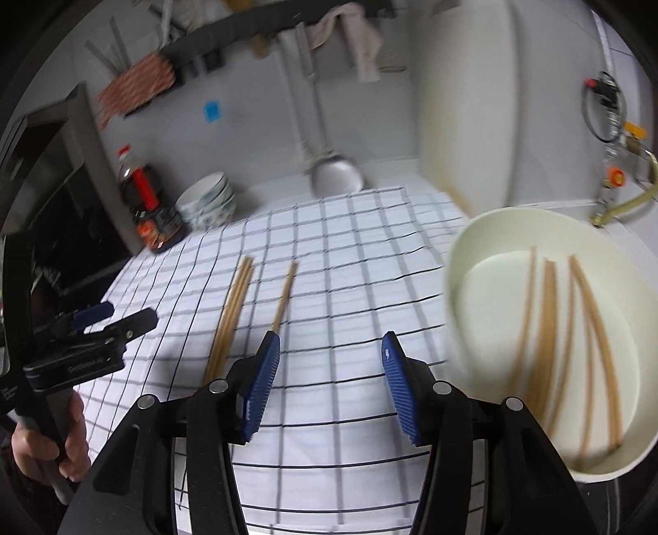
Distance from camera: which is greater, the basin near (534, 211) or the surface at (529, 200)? The surface at (529, 200)
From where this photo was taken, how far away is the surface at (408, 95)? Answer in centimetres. Around 39.8 cm
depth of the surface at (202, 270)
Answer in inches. Around 15.2 in
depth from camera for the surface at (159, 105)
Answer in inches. Around 13.9 in
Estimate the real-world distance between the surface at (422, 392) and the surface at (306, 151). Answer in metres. Around 0.500 m
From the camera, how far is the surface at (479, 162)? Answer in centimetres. Around 28.9 cm
